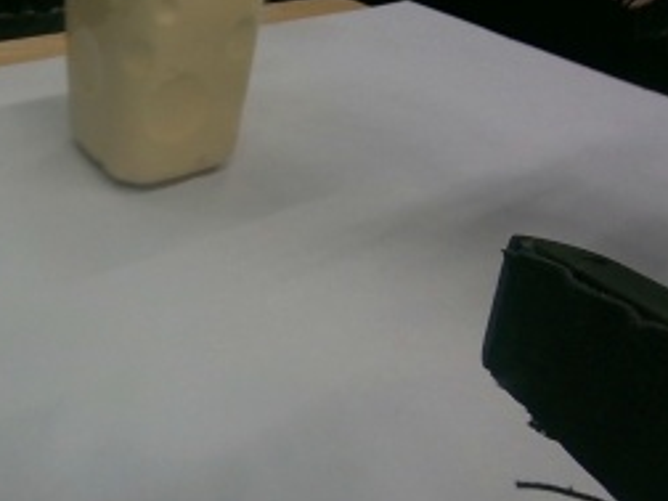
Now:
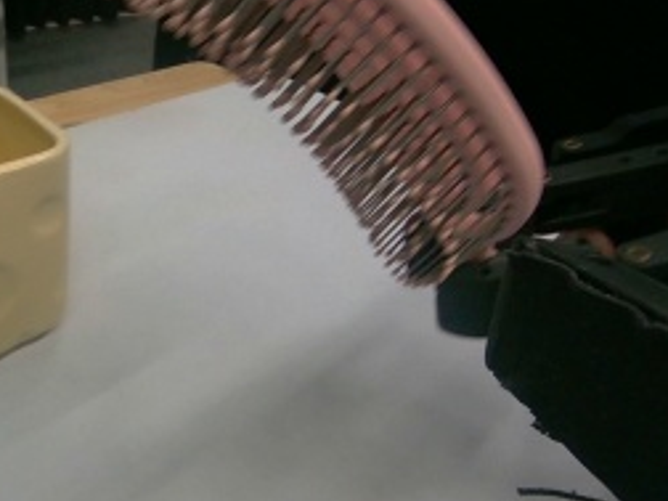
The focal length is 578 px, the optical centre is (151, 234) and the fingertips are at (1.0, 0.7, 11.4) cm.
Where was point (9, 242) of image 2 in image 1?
[207, 56]
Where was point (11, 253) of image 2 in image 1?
[207, 69]
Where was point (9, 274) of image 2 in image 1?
[201, 90]
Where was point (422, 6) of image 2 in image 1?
out of view
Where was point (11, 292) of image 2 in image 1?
[199, 111]
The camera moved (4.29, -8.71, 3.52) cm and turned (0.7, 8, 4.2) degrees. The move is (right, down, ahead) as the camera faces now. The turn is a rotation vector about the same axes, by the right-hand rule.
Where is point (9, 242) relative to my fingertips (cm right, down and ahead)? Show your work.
Match in image 1: (207, 56)
Lens distortion: small
Corrected for the turn = (207, 56) rotated by (-0.7, -8, -4.2) degrees = (113, 63)
Parallax in y = 63 - 242 = -179 px
Pixels from centre = 63 - 234 = -171 px
Depth = (focal length * move down - pixels from centre * move ahead) / parallax = (578 * (-8.71) - (-171) * 3.52) / (-179) = (-5034.38 - (-601.92)) / (-179) = -4432.46 / (-179) = 24.8 cm
Right of the camera = (x - centre x) * depth / focal length = (9 - 151) * 24.8 / 578 = -6.1 cm
Down from the camera = (y - centre y) * depth / focal length = (242 - 234) * 24.8 / 578 = 0.3 cm
From the fingertips = (right, down, depth) - fingertips = (-6.1, 0.3, 24.8) - (1.0, 0.7, 11.4) = (-7.1, -0.4, 13.4) cm
Would closing now pinch that exact spot? no
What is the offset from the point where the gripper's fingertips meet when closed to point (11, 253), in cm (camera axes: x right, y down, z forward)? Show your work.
Match in image 1: (207, 69)
Lens distortion: small
Corrected for the turn = (207, 69) rotated by (-0.7, -8, -4.2) degrees = (114, 76)
Parallax in y = 76 - 253 = -177 px
Pixels from centre = 76 - 234 = -158 px
Depth = (focal length * move down - pixels from centre * move ahead) / parallax = (578 * (-8.71) - (-158) * 3.52) / (-177) = (-5034.38 - (-556.16)) / (-177) = -4478.22 / (-177) = 25.3 cm
Right of the camera = (x - centre x) * depth / focal length = (11 - 151) * 25.3 / 578 = -6.1 cm
Down from the camera = (y - centre y) * depth / focal length = (253 - 234) * 25.3 / 578 = 0.8 cm
From the fingertips = (right, down, depth) - fingertips = (-6.1, 0.8, 25.3) - (1.0, 0.7, 11.4) = (-7.1, 0.1, 13.9) cm
Would closing now pinch that exact spot? no
